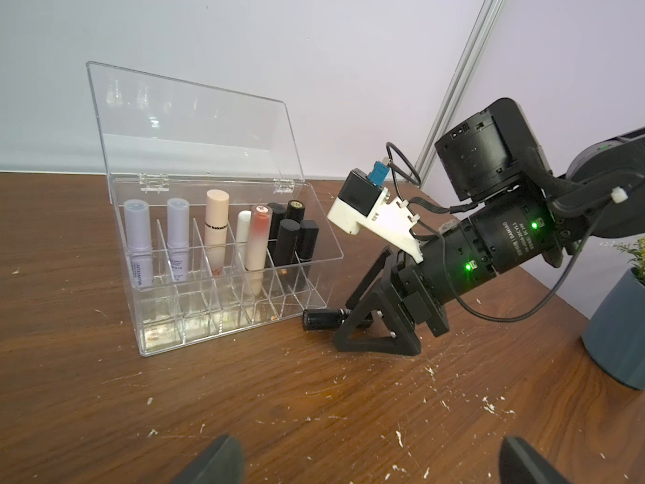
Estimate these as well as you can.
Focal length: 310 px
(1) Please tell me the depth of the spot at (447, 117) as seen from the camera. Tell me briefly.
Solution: Roughly 736 mm.
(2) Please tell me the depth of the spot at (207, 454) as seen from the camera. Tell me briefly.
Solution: Roughly 82 mm.
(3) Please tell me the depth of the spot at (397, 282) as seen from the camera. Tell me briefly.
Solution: Roughly 259 mm.
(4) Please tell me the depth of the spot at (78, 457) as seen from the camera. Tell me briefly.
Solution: Roughly 208 mm.
